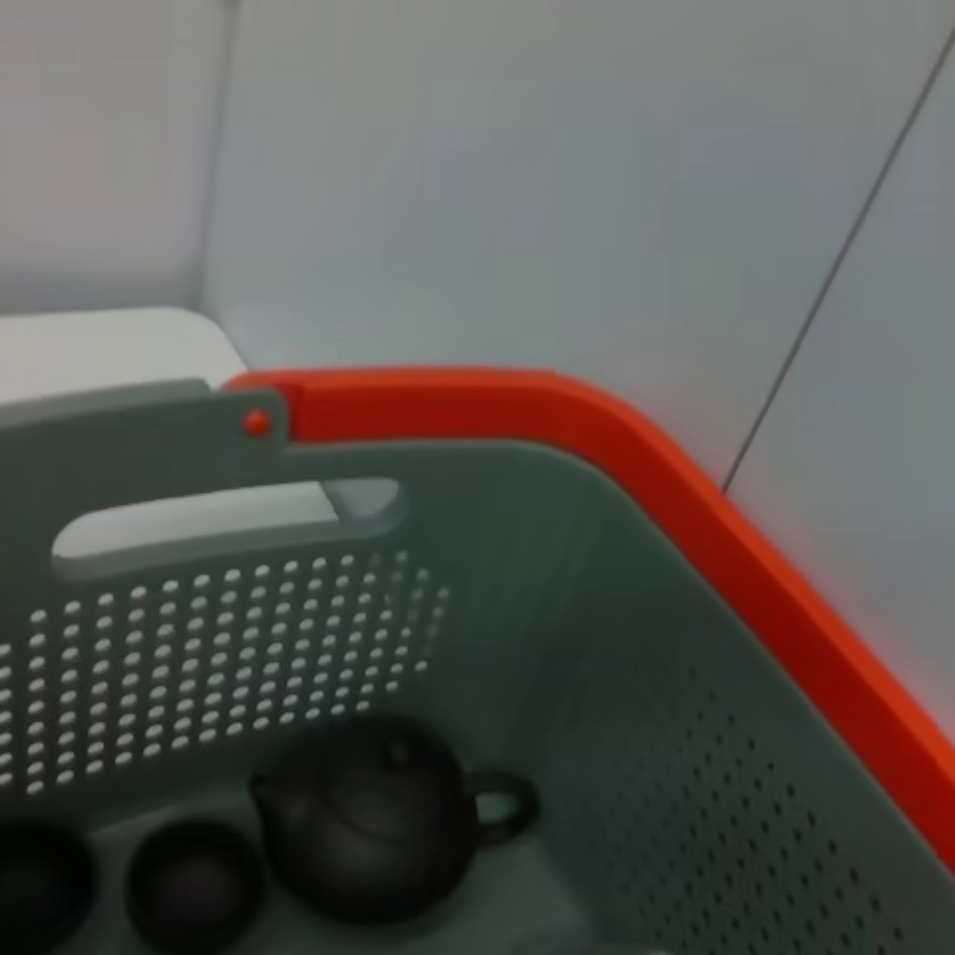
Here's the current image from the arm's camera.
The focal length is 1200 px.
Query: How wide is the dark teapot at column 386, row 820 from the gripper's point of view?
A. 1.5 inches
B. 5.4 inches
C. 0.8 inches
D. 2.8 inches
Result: D
